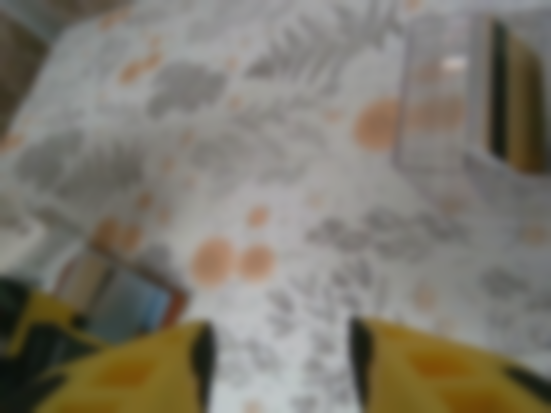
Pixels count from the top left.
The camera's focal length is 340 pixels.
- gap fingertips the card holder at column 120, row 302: 9.4 in.
